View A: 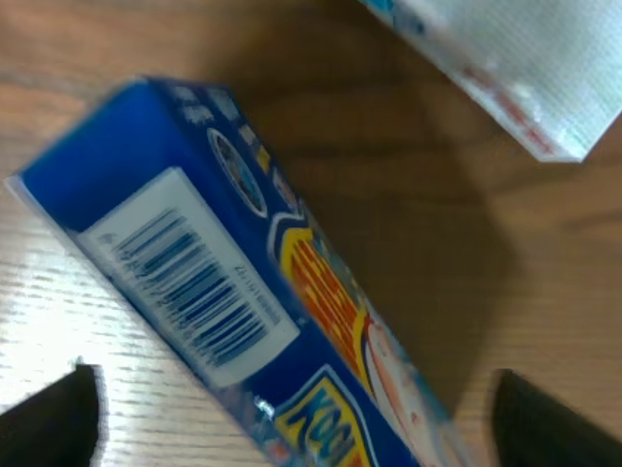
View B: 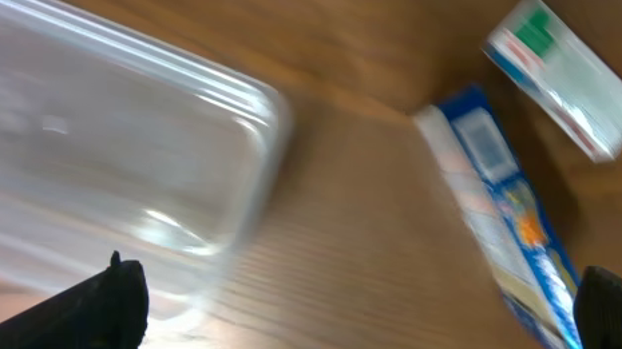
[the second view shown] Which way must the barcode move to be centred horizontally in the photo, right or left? left
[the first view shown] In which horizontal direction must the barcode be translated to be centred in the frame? right
